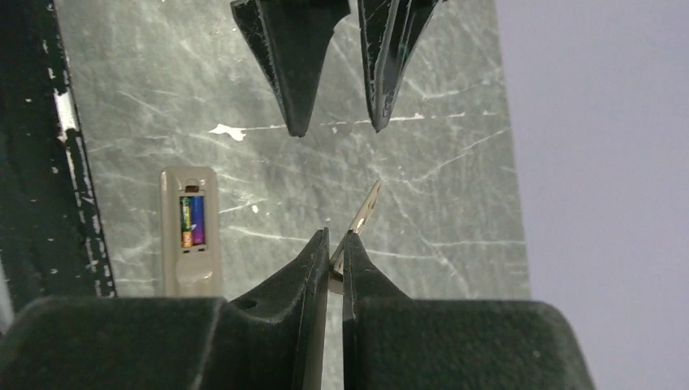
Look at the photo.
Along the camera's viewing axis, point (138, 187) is 307 millimetres out.
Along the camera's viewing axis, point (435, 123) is 566 millimetres out.
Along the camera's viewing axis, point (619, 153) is 589 millimetres out.
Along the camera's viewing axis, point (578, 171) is 641 millimetres out.
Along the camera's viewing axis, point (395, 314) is 33 millimetres out.
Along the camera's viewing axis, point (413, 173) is 530 millimetres out.
